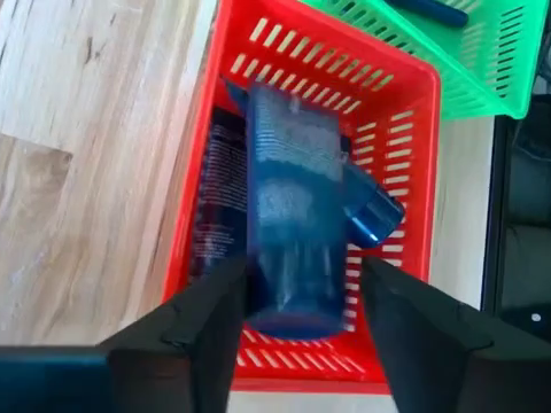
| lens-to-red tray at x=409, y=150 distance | 18.5 cm |
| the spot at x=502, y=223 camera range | 29.5 cm |
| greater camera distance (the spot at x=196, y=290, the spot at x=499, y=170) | The spot at x=499, y=170 |
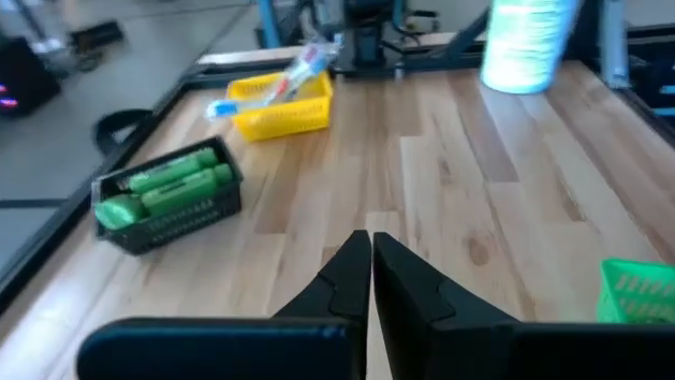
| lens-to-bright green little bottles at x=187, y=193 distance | 38.6 cm |
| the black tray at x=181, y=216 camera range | 37.2 cm |
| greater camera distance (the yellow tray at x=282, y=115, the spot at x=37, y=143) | The spot at x=37, y=143 |
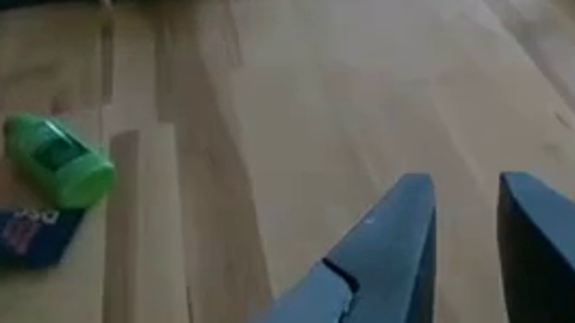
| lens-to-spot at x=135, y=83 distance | 56.1 cm |
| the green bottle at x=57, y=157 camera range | 46.7 cm |
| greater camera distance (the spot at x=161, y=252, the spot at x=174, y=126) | The spot at x=174, y=126 |
